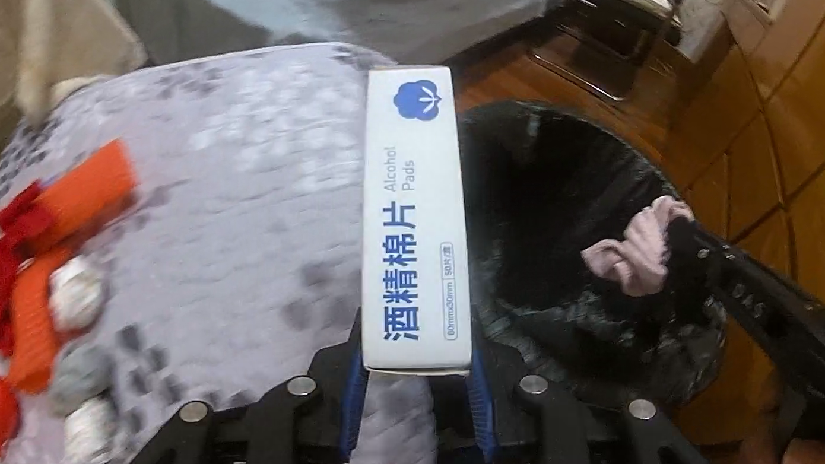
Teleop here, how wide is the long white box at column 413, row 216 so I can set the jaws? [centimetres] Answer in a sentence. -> The real-world width of the long white box at column 413, row 216 is close to 3.0cm.
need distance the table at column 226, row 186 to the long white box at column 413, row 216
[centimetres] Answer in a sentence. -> The Euclidean distance from the table at column 226, row 186 to the long white box at column 413, row 216 measures 25.6cm.
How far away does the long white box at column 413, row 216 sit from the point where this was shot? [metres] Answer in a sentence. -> Measured from the camera, the long white box at column 413, row 216 is 0.105m away.
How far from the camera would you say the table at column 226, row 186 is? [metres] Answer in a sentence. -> In camera coordinates, the table at column 226, row 186 has a depth of 0.295m.
